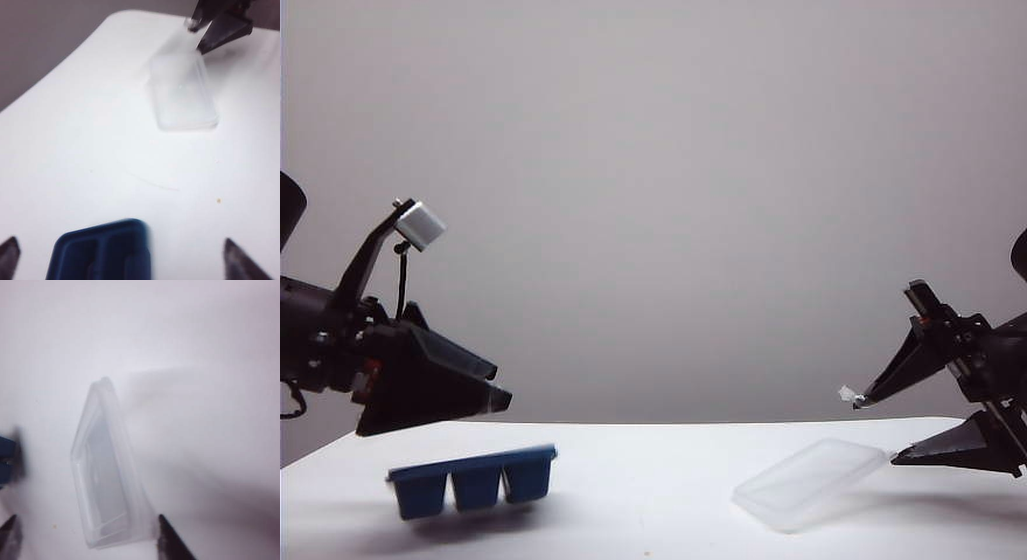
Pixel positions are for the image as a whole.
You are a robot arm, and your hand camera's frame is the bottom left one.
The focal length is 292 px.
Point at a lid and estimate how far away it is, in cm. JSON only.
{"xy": [107, 470], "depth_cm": 19.2}
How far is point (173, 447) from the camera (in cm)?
14.1
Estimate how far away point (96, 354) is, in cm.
19.1
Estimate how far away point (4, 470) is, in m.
0.337
